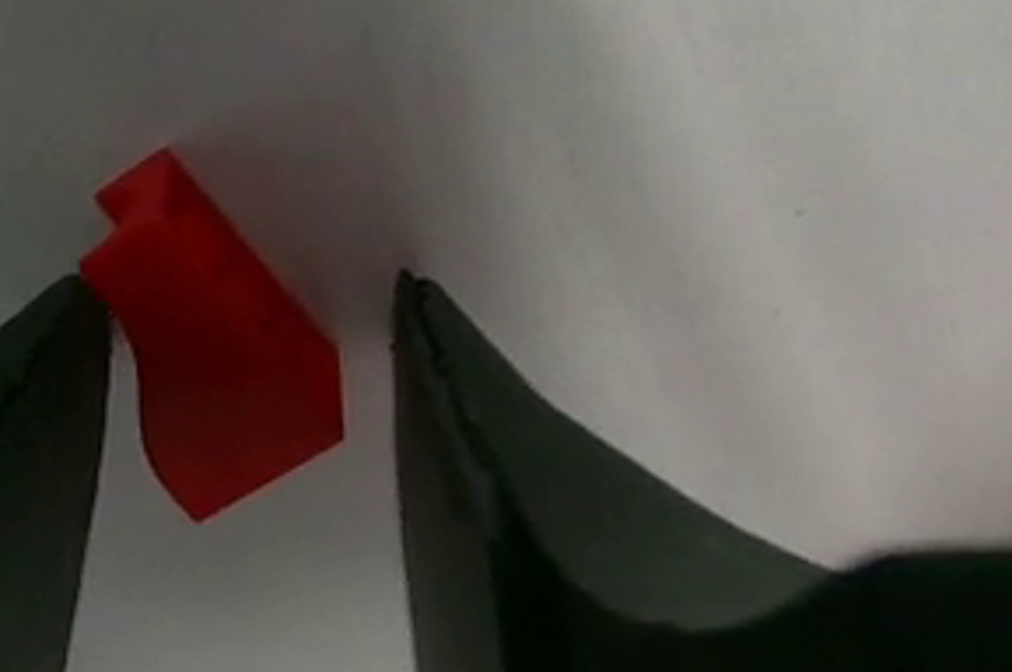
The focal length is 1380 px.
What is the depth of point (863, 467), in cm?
16.2
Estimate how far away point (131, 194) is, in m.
0.140
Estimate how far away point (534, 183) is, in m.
0.145
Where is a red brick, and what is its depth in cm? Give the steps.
Pixel: (222, 351)
Opposite edges: (113, 182), (281, 473)
Span in the image = sqrt((281 - 113)**2 + (473 - 182)**2) = 336 px
Physical span ~ 3.5 cm
Depth = focal length * physical span / span in the image = 1380 * 3.5 / 336 = 14.4 cm
